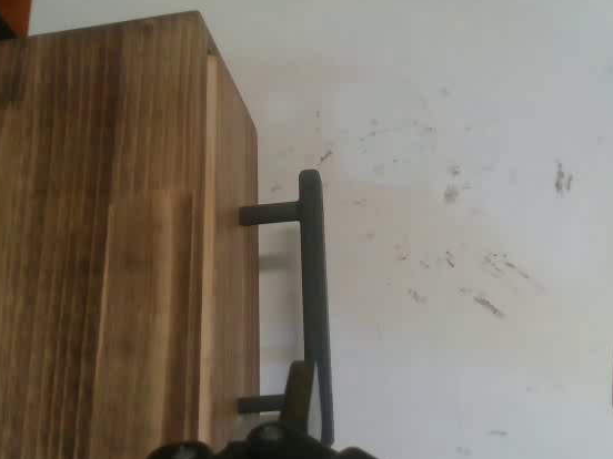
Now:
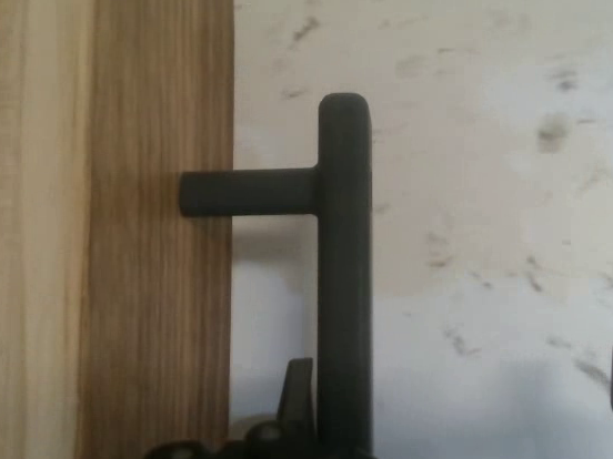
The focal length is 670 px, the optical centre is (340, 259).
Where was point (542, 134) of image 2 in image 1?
[447, 195]
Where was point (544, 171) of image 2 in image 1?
[450, 211]
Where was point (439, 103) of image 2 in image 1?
[396, 184]
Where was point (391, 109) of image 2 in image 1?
[372, 188]
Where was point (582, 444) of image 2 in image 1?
[481, 337]
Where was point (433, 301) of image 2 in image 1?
[400, 276]
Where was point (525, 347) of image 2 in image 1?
[448, 294]
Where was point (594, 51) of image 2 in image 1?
[468, 156]
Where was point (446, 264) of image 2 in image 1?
[406, 258]
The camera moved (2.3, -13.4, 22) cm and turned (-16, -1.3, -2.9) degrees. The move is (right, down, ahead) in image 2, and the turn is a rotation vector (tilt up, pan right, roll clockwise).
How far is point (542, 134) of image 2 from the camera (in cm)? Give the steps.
Same point in image 1: (447, 195)
Lens distortion: small
With the camera's turn undone = (447, 195) rotated by (16, 1.3, 2.9) degrees = (479, 2)
Shift in y = 2 − 134 = -132 px
Pixels from centre = 2 − 259 = -257 px
Depth = (focal length × move down − pixels from centre × move ahead) / shift = (670 × (-13.4) − (-257) × 22) / (-132) = (-8978 − (-5654)) / (-132) = -3324 / (-132) = 25.2 cm
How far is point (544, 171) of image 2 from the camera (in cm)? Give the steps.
Same point in image 1: (450, 211)
Lens distortion: small
With the camera's turn undone = (450, 211) rotated by (16, 1.3, 2.9) degrees = (480, 20)
Shift in y = 20 − 171 = -151 px
Pixels from centre = 20 − 259 = -239 px
Depth = (focal length × move down − pixels from centre × move ahead) / shift = (670 × (-13.4) − (-239) × 22) / (-151) = (-8978 − (-5258)) / (-151) = -3720 / (-151) = 24.6 cm
